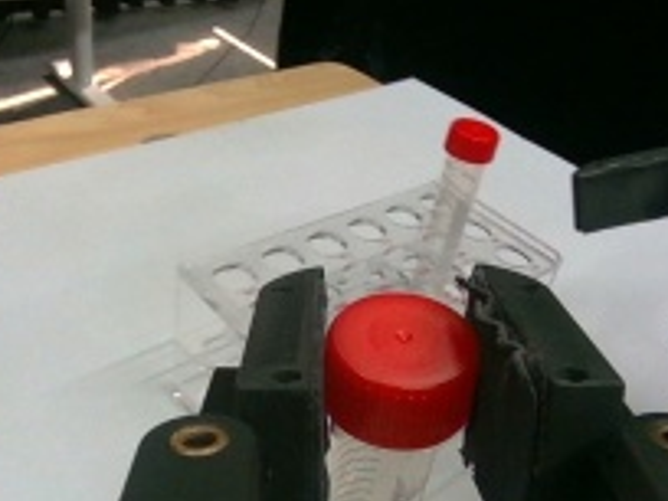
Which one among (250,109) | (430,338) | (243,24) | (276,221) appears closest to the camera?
(430,338)

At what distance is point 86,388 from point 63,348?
27mm

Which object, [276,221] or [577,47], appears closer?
[276,221]

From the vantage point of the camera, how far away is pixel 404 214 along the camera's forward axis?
34.5 centimetres

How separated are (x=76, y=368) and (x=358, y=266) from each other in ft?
0.449

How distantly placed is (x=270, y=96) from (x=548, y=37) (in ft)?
2.208

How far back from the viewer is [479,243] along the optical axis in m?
0.331

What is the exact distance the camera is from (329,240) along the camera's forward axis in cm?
31.6

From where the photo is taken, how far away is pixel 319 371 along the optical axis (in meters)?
0.082

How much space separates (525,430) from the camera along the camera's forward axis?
0.076 meters

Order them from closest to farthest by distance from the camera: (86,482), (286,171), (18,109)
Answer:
(86,482), (286,171), (18,109)

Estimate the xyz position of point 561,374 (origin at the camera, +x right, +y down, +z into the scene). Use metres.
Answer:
(0.024, 0.013, 0.075)

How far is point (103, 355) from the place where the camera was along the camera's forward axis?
0.328 m

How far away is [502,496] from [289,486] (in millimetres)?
26

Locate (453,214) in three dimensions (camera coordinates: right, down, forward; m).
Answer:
(0.052, -0.015, 0.310)

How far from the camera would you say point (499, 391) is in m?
0.085

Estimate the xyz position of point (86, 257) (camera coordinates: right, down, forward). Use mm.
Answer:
(-133, 4, 383)

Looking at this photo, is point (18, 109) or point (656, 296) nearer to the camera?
point (656, 296)

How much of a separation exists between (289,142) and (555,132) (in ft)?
2.522

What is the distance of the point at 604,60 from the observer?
1.069 meters

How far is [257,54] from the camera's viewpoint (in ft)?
7.499

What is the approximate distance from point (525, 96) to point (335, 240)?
0.982 metres

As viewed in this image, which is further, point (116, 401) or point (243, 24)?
point (243, 24)
